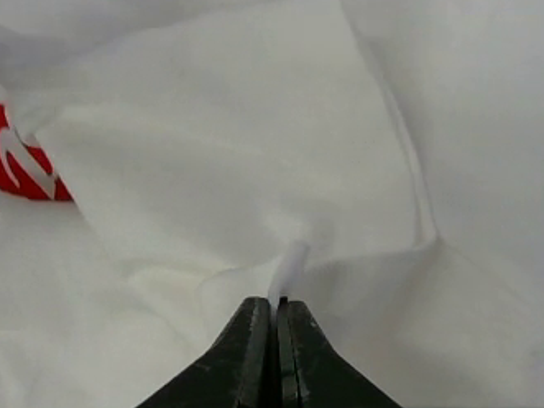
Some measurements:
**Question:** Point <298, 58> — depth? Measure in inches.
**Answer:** It's 8.1 in away.

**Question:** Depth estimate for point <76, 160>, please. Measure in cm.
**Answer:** Point <76, 160> sits about 22.0 cm away.

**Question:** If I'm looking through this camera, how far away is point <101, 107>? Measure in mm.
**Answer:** Its depth is about 220 mm.

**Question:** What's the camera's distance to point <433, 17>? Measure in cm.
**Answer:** Depth: 20.4 cm.

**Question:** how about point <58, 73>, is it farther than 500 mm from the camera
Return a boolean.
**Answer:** false

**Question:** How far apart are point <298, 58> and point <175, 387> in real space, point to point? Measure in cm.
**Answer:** My estimate is 13.8 cm.

